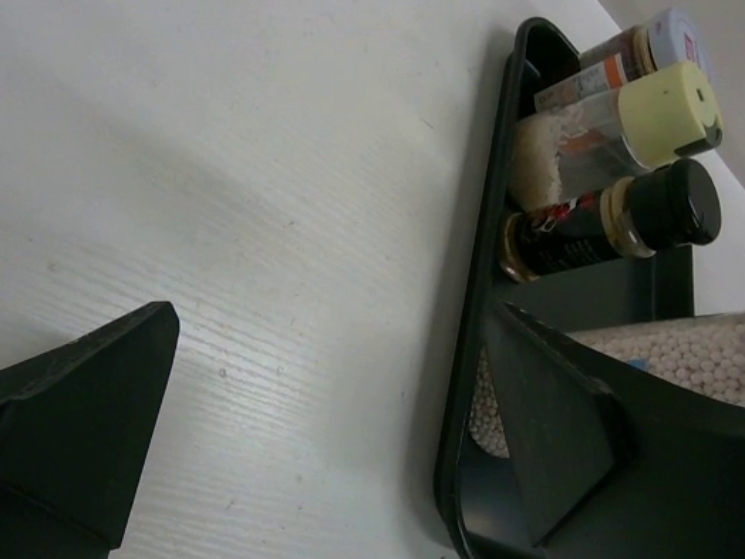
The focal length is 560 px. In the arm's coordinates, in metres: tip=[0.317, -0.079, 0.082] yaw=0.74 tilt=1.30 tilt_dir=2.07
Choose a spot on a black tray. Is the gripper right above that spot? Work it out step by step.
Black tray: pixel (476, 494)
Going straight down, the gripper lands at: (208, 348)
Offset right in the image ≈ 0.144 m
Offset up in the image ≈ -0.057 m
Image right, in the arm's axes = (cos(yaw), sin(yaw)) = (cos(0.74), sin(0.74)) = (0.738, 0.674)
Image up, in the arm's axes = (-sin(yaw), cos(yaw)) = (-0.674, 0.738)
Move = offset right * image right + offset up * image up = 0.144 * (0.738, 0.674) + (-0.057) * (-0.674, 0.738) = (0.145, 0.055) m
Goal = tip + move = (0.317, -0.079) + (0.145, 0.055) = (0.462, -0.024) m
Length of the move = sqrt(0.145^2 + 0.055^2) = 0.155 m
Lined up (within 0.02 m)? 0.155 >= 0.02, so no
